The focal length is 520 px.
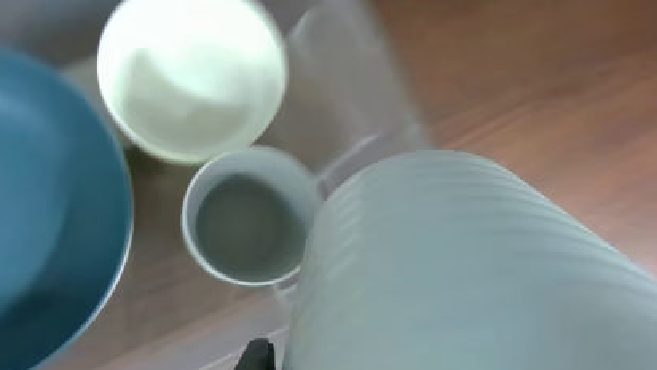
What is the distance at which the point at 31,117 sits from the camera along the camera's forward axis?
1.069 feet

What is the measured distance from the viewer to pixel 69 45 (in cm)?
37.1

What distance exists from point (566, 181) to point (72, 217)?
1.362ft

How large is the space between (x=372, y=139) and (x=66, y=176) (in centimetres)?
20.4

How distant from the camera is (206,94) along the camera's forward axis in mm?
376

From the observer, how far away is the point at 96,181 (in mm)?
326

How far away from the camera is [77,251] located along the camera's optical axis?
0.325 meters

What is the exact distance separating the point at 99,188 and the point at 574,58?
439mm

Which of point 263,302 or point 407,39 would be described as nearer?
point 263,302

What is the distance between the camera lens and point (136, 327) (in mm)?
360

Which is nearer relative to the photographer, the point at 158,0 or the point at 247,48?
the point at 158,0

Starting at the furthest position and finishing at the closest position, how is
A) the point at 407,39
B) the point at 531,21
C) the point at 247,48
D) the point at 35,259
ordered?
the point at 531,21 → the point at 407,39 → the point at 247,48 → the point at 35,259

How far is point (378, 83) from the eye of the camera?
0.308 metres

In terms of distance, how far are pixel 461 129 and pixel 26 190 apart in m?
0.345

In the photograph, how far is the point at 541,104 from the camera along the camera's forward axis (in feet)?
1.599

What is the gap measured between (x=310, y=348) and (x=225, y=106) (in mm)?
319

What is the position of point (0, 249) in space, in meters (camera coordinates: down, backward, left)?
(0.042, -0.319, 0.212)

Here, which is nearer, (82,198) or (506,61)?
(82,198)

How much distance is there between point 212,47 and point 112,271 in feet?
0.572

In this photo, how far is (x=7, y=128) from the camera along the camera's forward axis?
326mm

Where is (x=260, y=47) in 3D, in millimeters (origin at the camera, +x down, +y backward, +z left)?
(-97, -361, 48)

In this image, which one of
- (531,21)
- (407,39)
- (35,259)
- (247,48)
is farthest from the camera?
(531,21)

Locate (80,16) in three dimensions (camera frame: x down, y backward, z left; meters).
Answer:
(-0.119, -0.354, 0.176)
